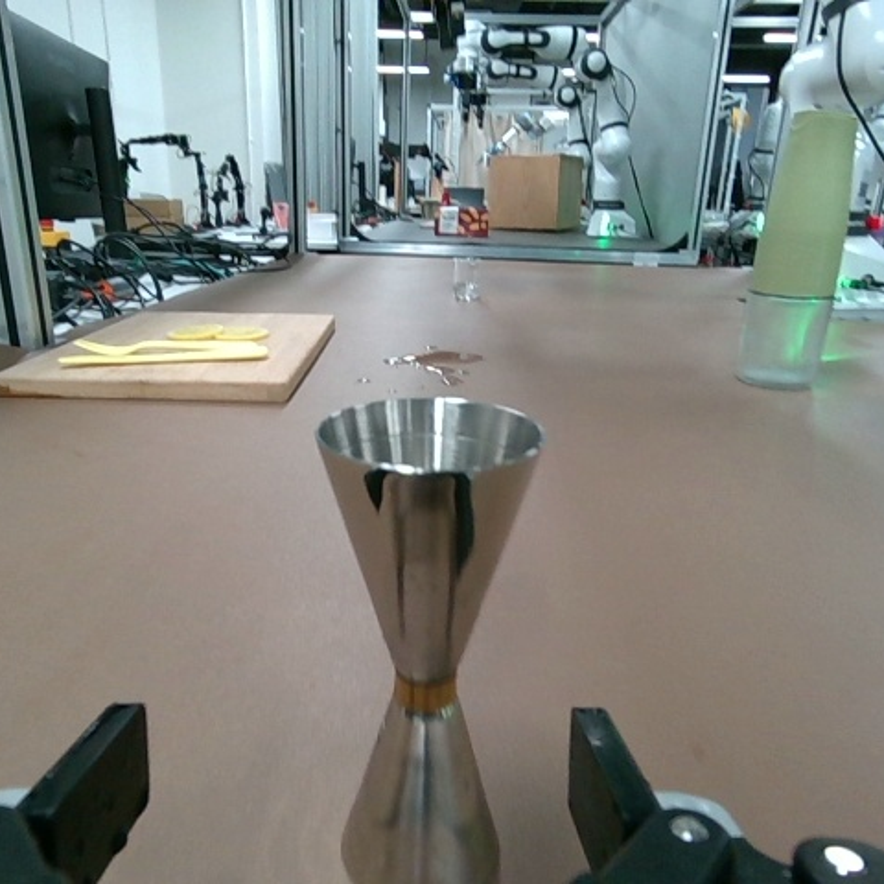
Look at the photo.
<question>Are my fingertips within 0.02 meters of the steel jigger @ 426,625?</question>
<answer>no</answer>
